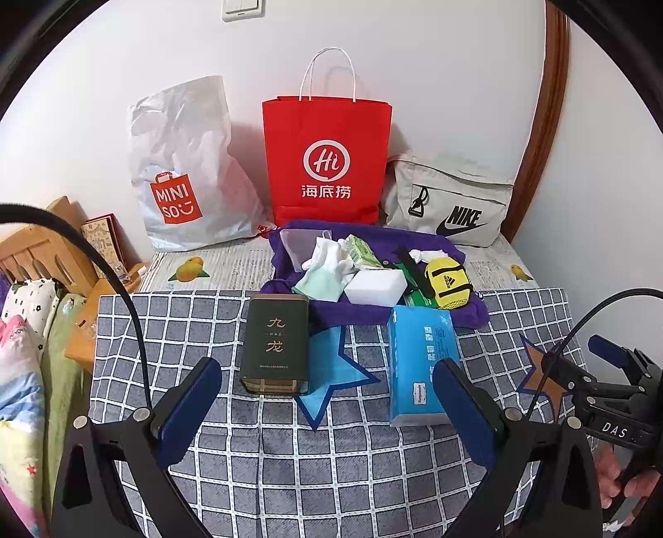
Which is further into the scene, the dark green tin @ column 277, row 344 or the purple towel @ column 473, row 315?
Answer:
The purple towel is the more distant one.
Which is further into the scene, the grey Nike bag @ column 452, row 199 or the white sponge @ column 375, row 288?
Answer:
The grey Nike bag is the more distant one.
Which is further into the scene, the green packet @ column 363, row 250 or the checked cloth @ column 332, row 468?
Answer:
The green packet is the more distant one.
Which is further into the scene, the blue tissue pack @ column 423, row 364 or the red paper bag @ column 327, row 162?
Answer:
The red paper bag is the more distant one.
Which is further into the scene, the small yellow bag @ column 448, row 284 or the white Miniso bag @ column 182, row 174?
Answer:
The small yellow bag is the more distant one.
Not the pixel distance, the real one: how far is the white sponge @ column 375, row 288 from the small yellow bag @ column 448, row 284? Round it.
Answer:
~15 cm
